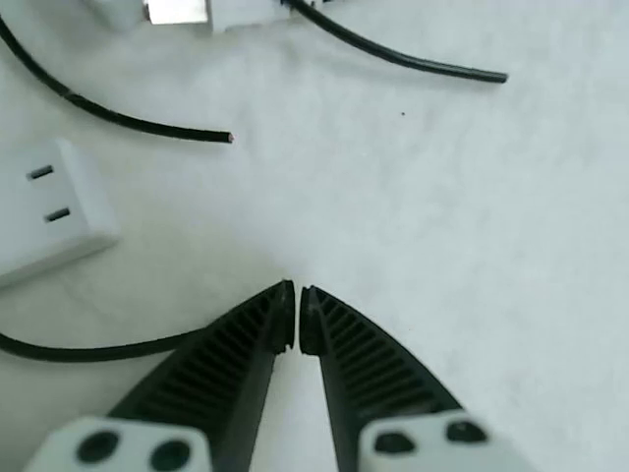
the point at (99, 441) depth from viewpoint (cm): 7.1
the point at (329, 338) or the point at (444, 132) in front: point at (329, 338)
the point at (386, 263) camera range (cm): 13.5
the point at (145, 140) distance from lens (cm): 13.2
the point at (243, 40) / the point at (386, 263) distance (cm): 8.1
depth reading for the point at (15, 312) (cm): 12.7
